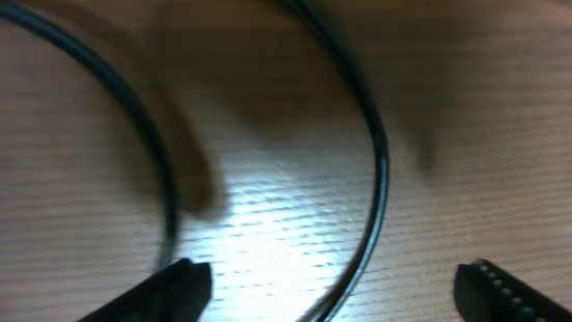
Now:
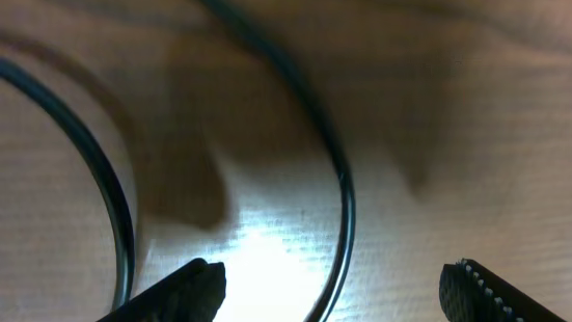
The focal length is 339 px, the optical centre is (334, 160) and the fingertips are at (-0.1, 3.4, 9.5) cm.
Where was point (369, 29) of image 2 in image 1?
out of view
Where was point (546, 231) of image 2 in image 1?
[567, 208]
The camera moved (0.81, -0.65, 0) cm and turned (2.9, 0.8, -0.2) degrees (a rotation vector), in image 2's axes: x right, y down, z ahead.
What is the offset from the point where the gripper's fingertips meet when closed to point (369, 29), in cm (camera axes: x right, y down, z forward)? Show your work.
Match in image 1: out of view, so can't triangulate
Estimated depth: about 10.0 cm
Right of the camera = (x - centre x) * depth / focal length = (369 - 334) * 10.0 / 339 = 1.0 cm
Down from the camera = (y - centre y) * depth / focal length = (29 - 160) * 10.0 / 339 = -3.9 cm
From the fingertips = (right, down, depth) - fingertips = (1.0, -3.9, 10.0) - (-0.1, 3.4, 9.5) = (1.1, -7.3, 0.5) cm
Between the fingers? no
